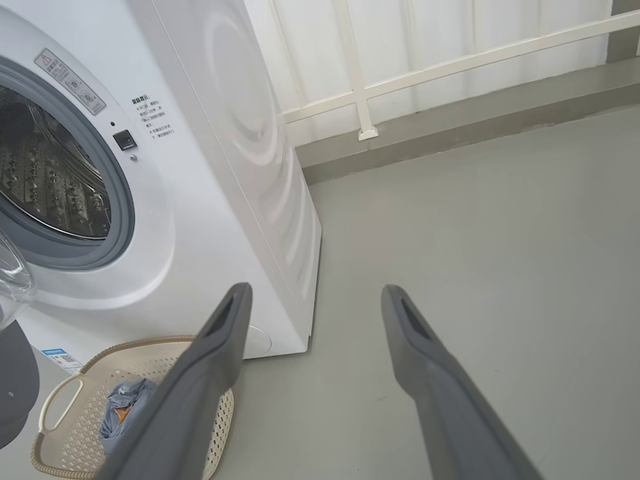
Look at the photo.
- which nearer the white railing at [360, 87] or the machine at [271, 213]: the machine
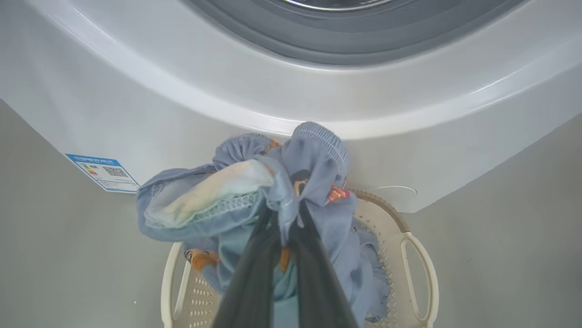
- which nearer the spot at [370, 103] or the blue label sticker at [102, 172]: the spot at [370, 103]
